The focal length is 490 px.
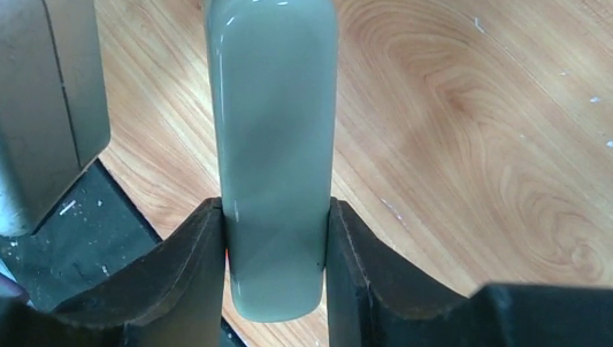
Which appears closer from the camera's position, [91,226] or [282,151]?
[282,151]

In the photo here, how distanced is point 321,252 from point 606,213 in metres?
0.130

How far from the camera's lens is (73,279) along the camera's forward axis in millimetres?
312

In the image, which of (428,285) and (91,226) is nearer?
(428,285)

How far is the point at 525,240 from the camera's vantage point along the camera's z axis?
0.706 ft

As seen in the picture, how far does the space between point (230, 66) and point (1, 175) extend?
0.204 ft

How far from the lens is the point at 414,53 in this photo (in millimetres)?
215

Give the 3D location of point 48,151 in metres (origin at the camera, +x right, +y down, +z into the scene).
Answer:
(-0.036, -0.003, 0.066)

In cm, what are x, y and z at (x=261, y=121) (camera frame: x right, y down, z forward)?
(-1.1, -1.3, 12.1)

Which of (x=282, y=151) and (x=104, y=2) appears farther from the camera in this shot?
(x=104, y=2)

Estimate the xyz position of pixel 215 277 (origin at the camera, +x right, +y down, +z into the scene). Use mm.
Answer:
(-22, 25, 121)

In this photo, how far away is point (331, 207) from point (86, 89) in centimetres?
7.9

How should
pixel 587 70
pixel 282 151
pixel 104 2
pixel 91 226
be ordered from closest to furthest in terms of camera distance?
1. pixel 282 151
2. pixel 587 70
3. pixel 104 2
4. pixel 91 226

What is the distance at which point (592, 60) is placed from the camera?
19.3 centimetres

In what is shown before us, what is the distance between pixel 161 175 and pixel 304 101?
0.176m

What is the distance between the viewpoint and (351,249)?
0.338 feet

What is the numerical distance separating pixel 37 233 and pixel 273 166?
0.834ft

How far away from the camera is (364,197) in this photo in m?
0.236

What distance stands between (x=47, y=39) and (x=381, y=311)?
56 mm

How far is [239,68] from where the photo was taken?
113 mm

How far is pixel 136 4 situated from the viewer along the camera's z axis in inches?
10.20

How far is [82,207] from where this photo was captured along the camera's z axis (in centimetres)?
29.8

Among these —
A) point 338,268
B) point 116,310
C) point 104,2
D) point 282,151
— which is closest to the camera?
point 116,310
